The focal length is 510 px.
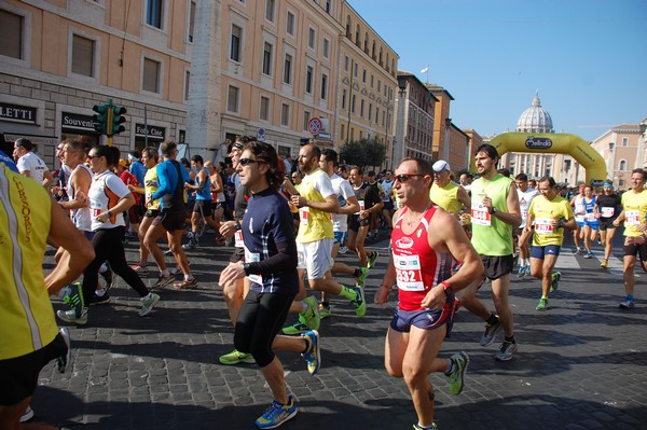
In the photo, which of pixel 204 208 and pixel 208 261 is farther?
pixel 204 208

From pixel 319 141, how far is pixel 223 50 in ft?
50.5

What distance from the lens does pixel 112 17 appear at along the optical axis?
68.9ft

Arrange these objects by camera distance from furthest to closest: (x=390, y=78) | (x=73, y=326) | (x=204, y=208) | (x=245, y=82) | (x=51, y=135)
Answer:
(x=390, y=78) → (x=245, y=82) → (x=51, y=135) → (x=204, y=208) → (x=73, y=326)

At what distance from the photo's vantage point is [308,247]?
219 inches

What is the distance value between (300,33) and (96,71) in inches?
754

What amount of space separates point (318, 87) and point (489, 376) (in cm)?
3780

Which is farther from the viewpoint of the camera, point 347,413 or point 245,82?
point 245,82

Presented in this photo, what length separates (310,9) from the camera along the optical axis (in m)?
37.2

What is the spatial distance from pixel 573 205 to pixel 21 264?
55.7 feet

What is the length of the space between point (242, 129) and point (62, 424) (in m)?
28.1

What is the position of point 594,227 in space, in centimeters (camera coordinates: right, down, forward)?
(782, 37, 1460)

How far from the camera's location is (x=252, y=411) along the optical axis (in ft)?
11.7

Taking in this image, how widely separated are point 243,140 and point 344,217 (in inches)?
160

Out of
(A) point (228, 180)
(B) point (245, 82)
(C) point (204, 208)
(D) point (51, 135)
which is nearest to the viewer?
(C) point (204, 208)

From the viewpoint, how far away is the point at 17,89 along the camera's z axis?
17.5m

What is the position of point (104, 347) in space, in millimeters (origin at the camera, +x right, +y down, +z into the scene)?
(-2021, 1221, 4664)

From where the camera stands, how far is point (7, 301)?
1917mm

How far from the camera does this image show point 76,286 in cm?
521

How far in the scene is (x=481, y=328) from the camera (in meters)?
6.14

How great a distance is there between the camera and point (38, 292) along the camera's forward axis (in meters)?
2.06

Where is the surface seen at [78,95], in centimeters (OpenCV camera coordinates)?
(-956, -466, 1973)
